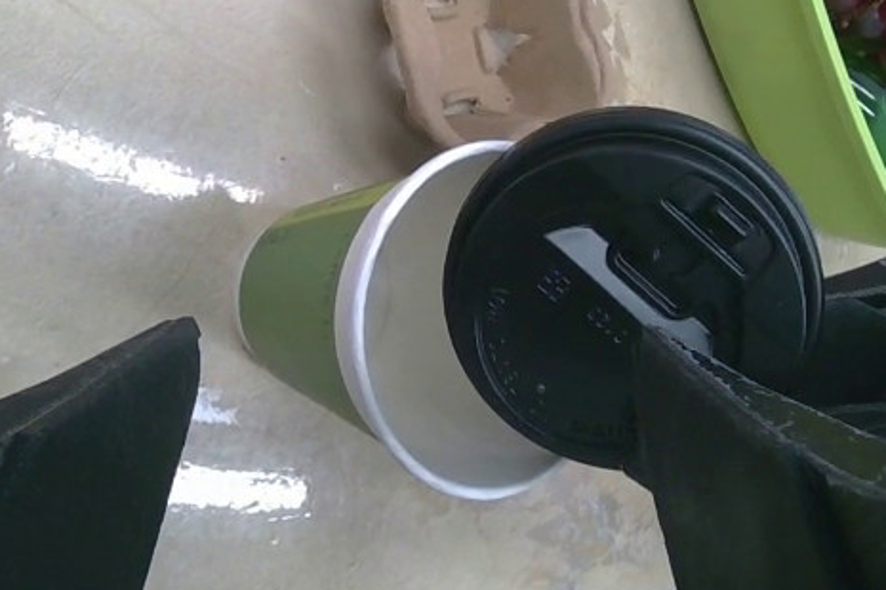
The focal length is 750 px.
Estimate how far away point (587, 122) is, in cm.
15.8
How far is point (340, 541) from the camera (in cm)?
27.6
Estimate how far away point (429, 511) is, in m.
0.30
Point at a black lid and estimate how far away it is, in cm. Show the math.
Pixel: (627, 219)
Edge pixels: (458, 352), (795, 200)
Size in pixels = √((795 - 458)² + (352 - 200)²) = 370 px
True size ≈ 7.9 cm
Distance from the camera = focal length · true size / size in pixels = 750 · 7.9 / 370 = 16.0 cm
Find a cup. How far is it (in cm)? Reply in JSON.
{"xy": [340, 282], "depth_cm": 16.5}
